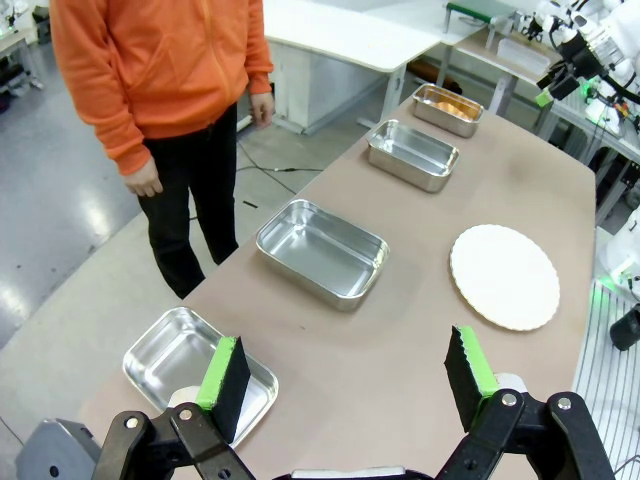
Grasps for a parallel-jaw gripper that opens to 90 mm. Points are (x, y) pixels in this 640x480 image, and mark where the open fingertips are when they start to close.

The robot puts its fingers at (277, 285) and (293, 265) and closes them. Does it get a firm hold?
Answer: Yes

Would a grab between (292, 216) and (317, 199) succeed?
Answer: No

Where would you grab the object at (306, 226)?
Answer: [[358, 281], [380, 294]]

